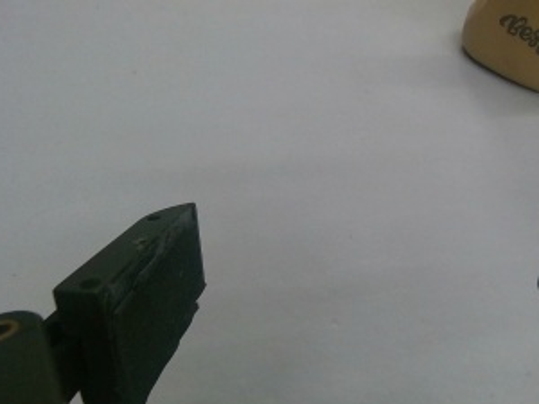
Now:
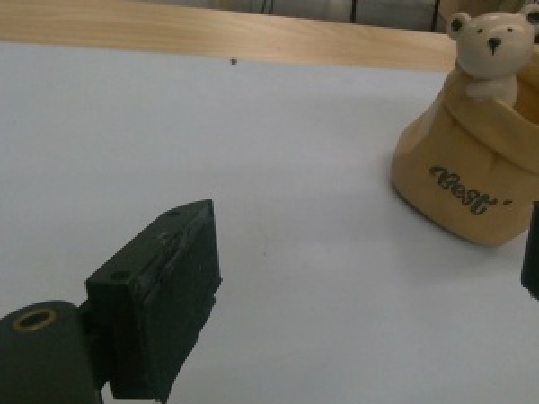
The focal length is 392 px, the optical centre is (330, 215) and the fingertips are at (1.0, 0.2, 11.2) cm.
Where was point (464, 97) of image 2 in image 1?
out of view
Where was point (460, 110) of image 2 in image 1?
out of view
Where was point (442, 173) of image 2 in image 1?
[511, 20]
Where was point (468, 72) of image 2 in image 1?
out of view
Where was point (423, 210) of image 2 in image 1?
[492, 65]
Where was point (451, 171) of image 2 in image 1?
[520, 15]
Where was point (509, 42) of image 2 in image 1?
out of view
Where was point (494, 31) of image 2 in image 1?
out of view
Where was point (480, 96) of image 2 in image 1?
out of view
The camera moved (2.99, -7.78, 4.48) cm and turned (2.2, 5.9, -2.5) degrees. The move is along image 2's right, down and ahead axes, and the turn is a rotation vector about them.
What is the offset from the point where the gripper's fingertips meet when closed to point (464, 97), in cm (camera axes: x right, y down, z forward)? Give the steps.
Same point in image 1: out of view, so can't triangulate
Estimated depth ≈ 16.6 cm
Right of the camera = (x − centre x) × depth ÷ focal length = (464 − 330) × 16.6 ÷ 392 = 5.7 cm
Down from the camera = (y − centre y) × depth ÷ focal length = (97 − 215) × 16.6 ÷ 392 = -5.0 cm
Offset = (right, down, depth) − fingertips = (5.7, -5.0, 16.6) − (1.0, 0.2, 11.2) = (4.7, -5.2, 5.4) cm
Between the fingers? no
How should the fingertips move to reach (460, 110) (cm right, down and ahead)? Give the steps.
Same point in image 1: out of view, so can't triangulate
Estimated depth ≈ 17.0 cm
Right of the camera = (x − centre x) × depth ÷ focal length = (460 − 330) × 17.0 ÷ 392 = 5.6 cm
Down from the camera = (y − centre y) × depth ÷ focal length = (110 − 215) × 17.0 ÷ 392 = -4.6 cm
Offset = (right, down, depth) − fingertips = (5.6, -4.6, 17.0) − (1.0, 0.2, 11.2) = (4.6, -4.8, 5.8) cm
Between the fingers? no
